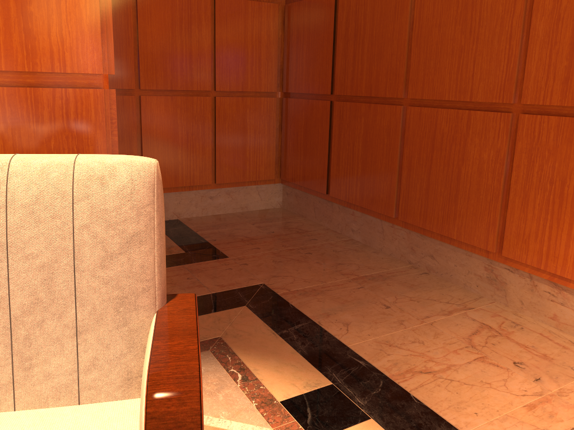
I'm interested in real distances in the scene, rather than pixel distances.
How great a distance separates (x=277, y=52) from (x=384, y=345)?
2.94 m

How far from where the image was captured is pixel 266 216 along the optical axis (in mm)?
4437

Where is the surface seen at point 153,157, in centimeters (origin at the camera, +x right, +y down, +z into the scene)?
(-109, -31, 403)

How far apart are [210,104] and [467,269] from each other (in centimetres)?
244

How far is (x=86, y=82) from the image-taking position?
1.68 m

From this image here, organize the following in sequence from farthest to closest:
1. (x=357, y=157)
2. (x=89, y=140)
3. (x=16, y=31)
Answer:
(x=357, y=157) → (x=89, y=140) → (x=16, y=31)

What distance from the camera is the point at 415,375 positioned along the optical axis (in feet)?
6.70

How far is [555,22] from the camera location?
7.54 feet

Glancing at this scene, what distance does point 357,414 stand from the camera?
5.86 feet

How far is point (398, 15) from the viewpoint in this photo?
3171 mm

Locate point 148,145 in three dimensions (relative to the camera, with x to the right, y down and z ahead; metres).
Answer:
(-1.11, -0.40, 3.99)

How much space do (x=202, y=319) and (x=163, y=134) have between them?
201 cm

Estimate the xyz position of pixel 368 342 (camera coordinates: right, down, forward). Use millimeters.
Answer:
(377, 683, 2293)

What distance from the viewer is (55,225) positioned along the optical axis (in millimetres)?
1177

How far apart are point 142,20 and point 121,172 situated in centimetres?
294

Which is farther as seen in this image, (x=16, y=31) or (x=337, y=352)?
(x=337, y=352)

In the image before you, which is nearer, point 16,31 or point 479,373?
point 16,31

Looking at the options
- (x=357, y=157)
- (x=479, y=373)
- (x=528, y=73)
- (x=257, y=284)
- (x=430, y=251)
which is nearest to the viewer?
(x=479, y=373)

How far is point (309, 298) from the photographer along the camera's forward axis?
2.76m

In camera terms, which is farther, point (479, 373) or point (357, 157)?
point (357, 157)

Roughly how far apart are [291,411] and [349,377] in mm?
330

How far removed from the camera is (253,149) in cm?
447

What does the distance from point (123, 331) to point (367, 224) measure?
8.75 feet
